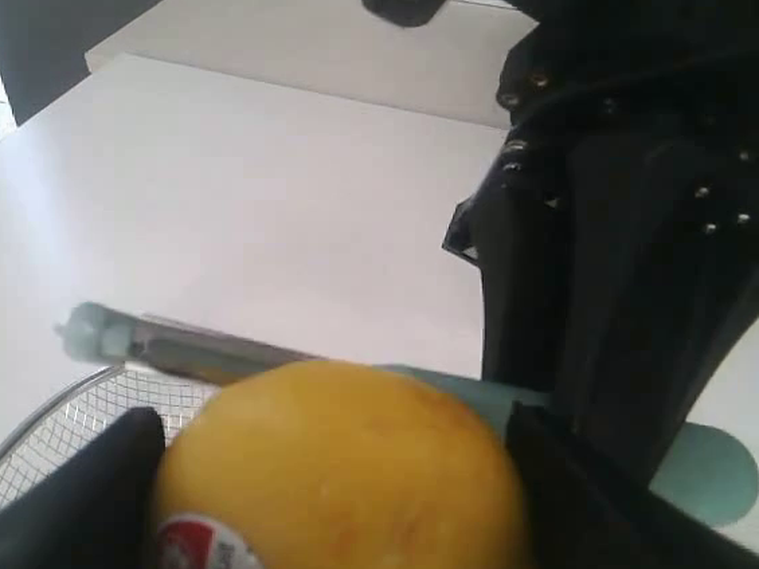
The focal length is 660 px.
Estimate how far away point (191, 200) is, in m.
0.57
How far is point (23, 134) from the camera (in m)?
0.65
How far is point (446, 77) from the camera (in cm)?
73.2
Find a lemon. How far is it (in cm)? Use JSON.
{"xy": [370, 494], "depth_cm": 8.0}
